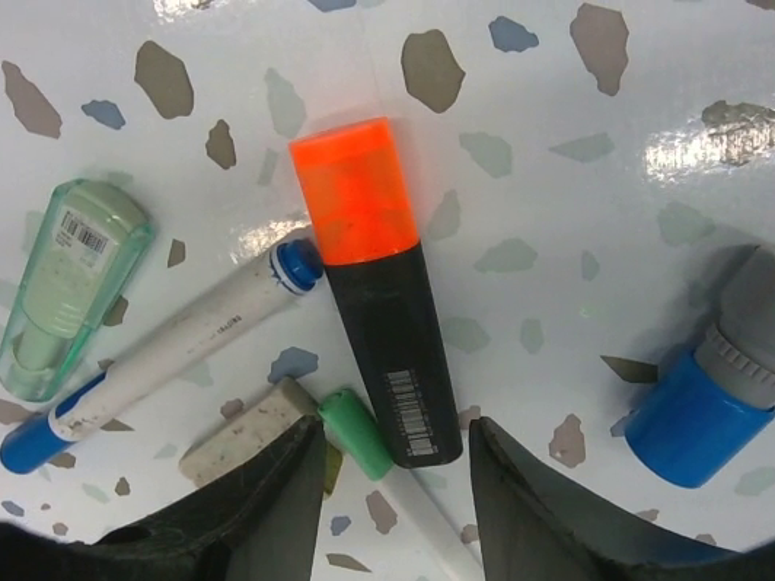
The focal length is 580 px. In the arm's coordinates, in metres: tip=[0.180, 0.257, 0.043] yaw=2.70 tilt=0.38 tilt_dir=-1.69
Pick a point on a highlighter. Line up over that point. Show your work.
Highlighter: at (376, 299)
Spot straight below the gripper: (404, 380)
Gap right in the picture: about -0.007 m
Gap up in the picture: about 0.027 m
Picture right, in the arm's axes = (cos(yaw), sin(yaw)) = (cos(2.70), sin(2.70)) = (-0.904, 0.427)
Picture up, in the arm's axes = (-sin(yaw), cos(yaw)) = (-0.427, -0.904)
Move = gap right * picture right + gap up * picture up = -0.007 * (-0.904, 0.427) + 0.027 * (-0.427, -0.904) = (-0.005, -0.027) m
Goal = tip + move = (0.180, 0.257) + (-0.005, -0.027) = (0.175, 0.230) m
Length of the move = sqrt((-0.005)^2 + (-0.027)^2) = 0.027 m
Already lined up (within 0.02 m)? 0.027 >= 0.02, so no
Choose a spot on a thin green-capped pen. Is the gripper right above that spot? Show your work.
Thin green-capped pen: at (356, 431)
Spot straight below the gripper: (404, 380)
Gap right in the picture: about -0.015 m
Gap up in the picture: about -0.024 m
Picture right, in the arm's axes = (cos(yaw), sin(yaw)) = (cos(2.70), sin(2.70)) = (-0.904, 0.427)
Picture up, in the arm's axes = (-sin(yaw), cos(yaw)) = (-0.427, -0.904)
Move = gap right * picture right + gap up * picture up = -0.015 * (-0.904, 0.427) + (-0.024) * (-0.427, -0.904) = (0.024, 0.015) m
Goal = tip + move = (0.180, 0.257) + (0.024, 0.015) = (0.204, 0.272) m
Length of the move = sqrt(0.024^2 + 0.015^2) = 0.028 m
Lined up (within 0.02 m)? 0.028 >= 0.02, so no
